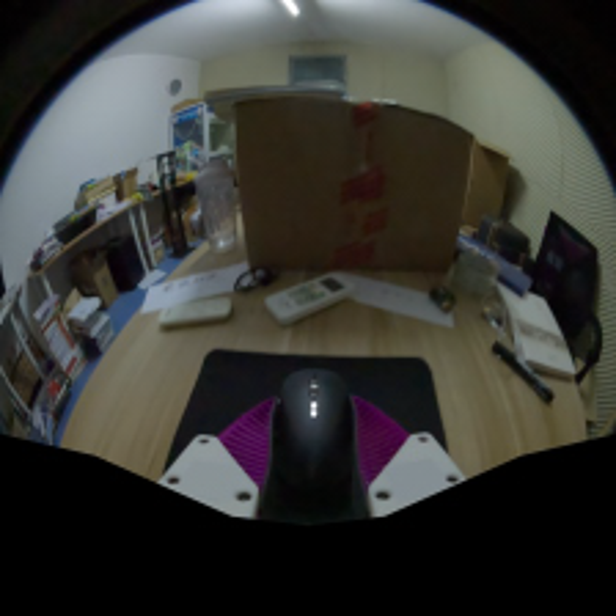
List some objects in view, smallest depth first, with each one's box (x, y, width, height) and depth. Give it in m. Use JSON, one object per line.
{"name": "black mouse pad", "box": [165, 349, 281, 119], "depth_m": 0.232}
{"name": "white remote control", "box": [160, 297, 71, 33], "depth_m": 0.325}
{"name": "white remote control", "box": [264, 275, 88, 49], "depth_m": 0.332}
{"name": "cardboard box", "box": [236, 96, 237, 176], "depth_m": 0.335}
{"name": "white paper sheet", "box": [341, 272, 113, 55], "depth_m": 0.360}
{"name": "black cable", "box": [234, 267, 41, 25], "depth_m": 0.394}
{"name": "white paper sheet", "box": [140, 261, 110, 53], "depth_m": 0.412}
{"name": "clear plastic bottle", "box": [195, 157, 41, 96], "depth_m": 0.427}
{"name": "cardboard box", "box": [462, 140, 47, 88], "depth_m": 1.203}
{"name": "cardboard box", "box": [113, 168, 25, 33], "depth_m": 1.532}

